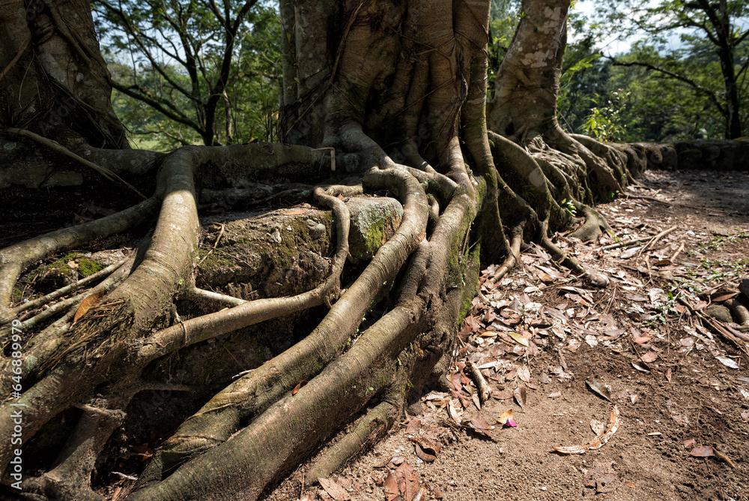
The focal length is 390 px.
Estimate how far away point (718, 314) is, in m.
3.539
